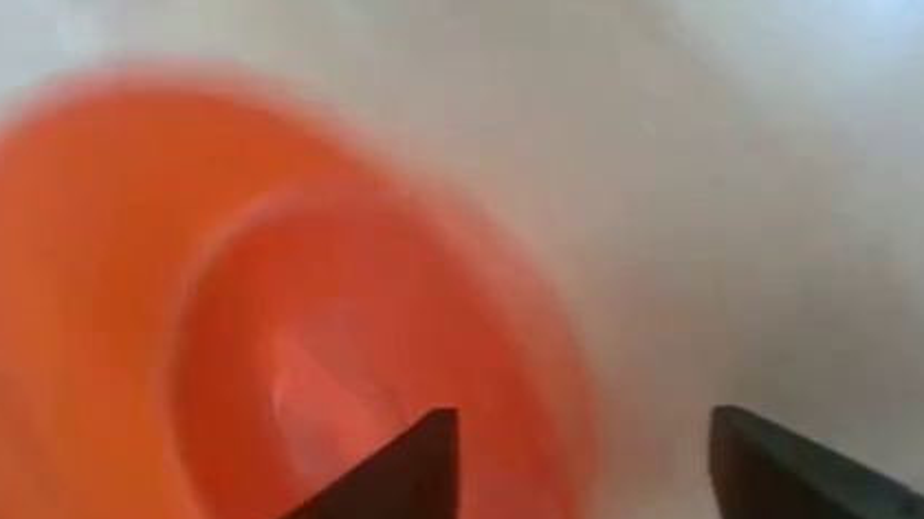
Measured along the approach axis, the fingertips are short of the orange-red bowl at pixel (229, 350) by 3.5 cm.
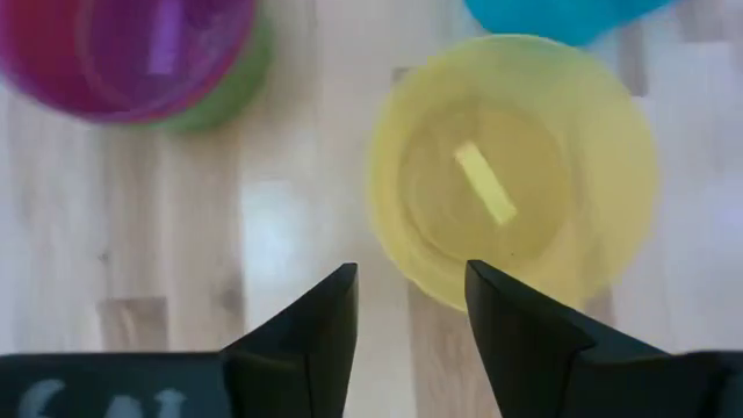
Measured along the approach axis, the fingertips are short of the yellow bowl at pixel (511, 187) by 9.4 cm.
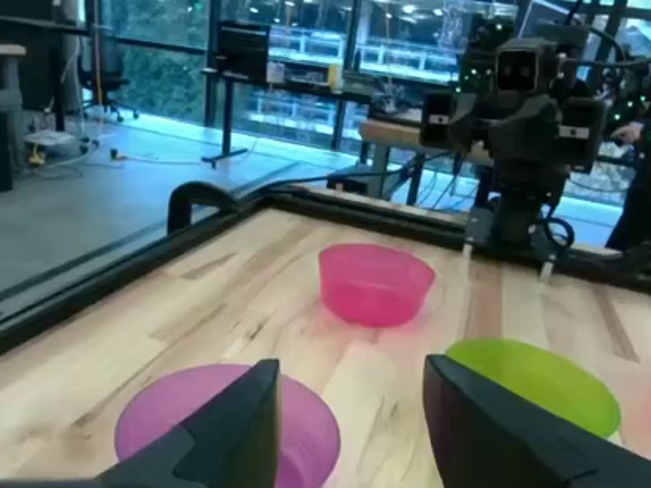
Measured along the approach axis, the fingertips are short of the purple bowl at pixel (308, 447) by 16.0 cm.
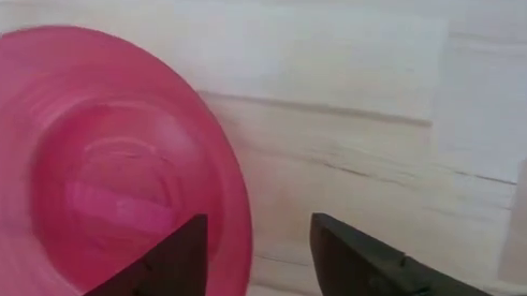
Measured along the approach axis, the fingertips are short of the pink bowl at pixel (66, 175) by 4.1 cm.
